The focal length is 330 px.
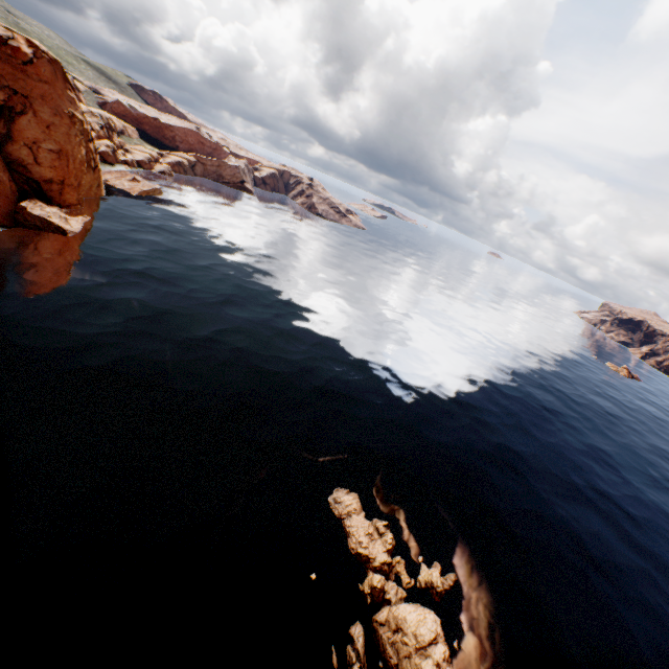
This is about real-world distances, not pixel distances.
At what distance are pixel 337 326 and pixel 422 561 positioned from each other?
32831 millimetres

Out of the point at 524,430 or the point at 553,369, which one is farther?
the point at 553,369

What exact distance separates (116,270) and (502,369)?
2467 inches

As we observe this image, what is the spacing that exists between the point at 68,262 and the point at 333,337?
32724 millimetres

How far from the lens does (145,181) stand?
74.0 meters

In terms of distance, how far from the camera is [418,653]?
16.4 m

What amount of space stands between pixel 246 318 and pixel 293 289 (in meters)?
16.1

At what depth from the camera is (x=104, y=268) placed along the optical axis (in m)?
40.0

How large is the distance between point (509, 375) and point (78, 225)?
237ft

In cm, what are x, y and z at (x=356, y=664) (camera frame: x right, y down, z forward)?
(111, 1631, 1655)

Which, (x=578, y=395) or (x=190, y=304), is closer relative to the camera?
(x=190, y=304)

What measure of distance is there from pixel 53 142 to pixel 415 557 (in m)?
65.1

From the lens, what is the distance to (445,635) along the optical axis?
19.6 metres

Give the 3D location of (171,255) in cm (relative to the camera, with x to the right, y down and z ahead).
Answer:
(-2442, -1186, 5025)

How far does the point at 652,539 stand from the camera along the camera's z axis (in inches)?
1367

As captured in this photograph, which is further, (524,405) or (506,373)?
(506,373)

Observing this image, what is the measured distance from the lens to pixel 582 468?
137 ft

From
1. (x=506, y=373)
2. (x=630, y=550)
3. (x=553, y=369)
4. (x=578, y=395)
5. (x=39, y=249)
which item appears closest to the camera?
(x=630, y=550)

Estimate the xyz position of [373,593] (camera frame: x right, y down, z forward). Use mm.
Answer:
(2269, 14973, 19359)

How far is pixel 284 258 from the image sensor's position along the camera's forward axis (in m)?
69.6

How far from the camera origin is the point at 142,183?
7281cm

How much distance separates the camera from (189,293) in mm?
42594

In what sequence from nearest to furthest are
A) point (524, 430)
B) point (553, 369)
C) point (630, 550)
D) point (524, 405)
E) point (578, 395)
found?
point (630, 550) → point (524, 430) → point (524, 405) → point (578, 395) → point (553, 369)
